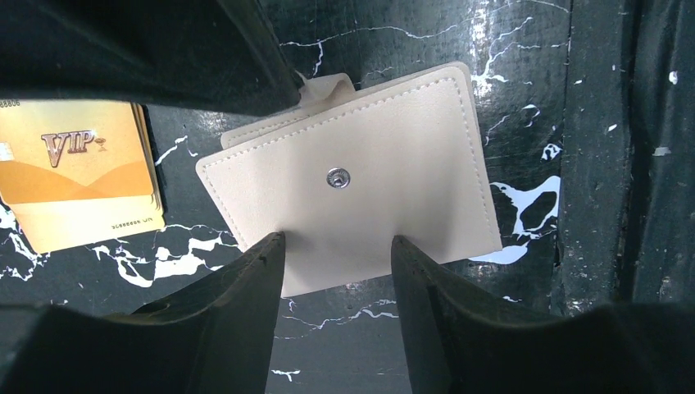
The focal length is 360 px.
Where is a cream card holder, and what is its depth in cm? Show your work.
Location: (352, 176)
Opposite edges: (216, 204), (481, 146)
Apparent size = √((481 − 216)² + (204 − 146)²) = 271 px
Real size ≈ 10.6 cm
Distance from the camera = focal length × real size / apparent size = 360 × 10.6 / 271 = 14.1 cm
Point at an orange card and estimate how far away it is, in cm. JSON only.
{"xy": [83, 176], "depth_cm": 16.7}
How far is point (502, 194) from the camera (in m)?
0.15
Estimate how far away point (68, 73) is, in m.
0.06
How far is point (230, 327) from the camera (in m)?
0.08
